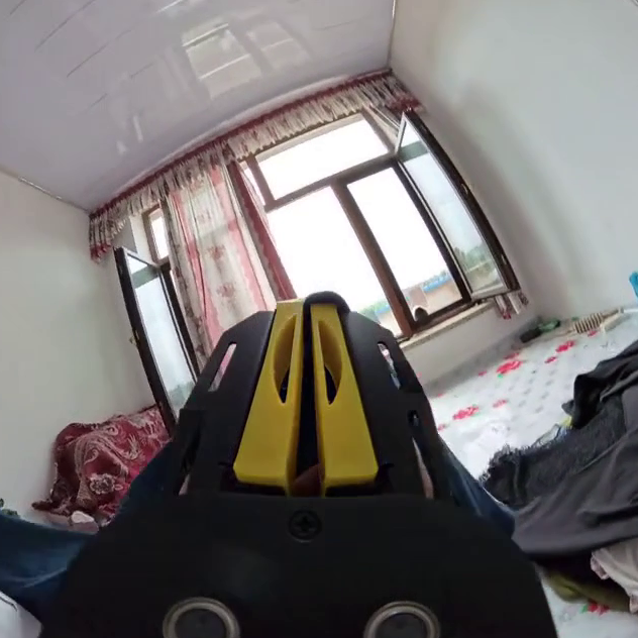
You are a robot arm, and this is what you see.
The scene depth at the point at (393,446) is 0.2 feet.
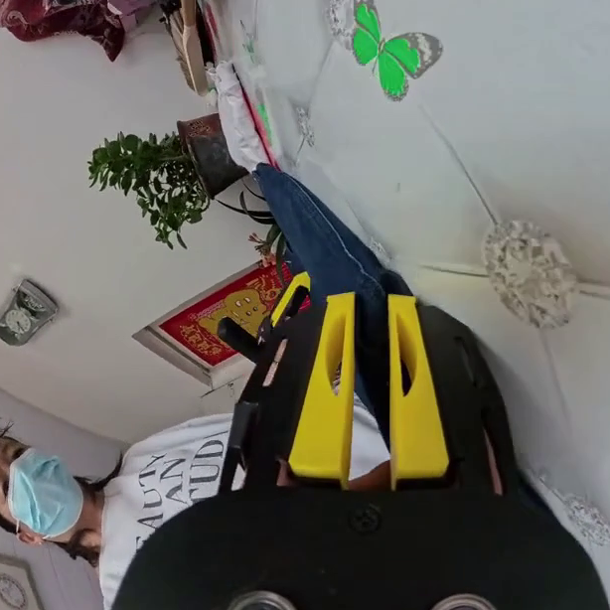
The scene depth at the point at (442,445) is 0.2 feet.
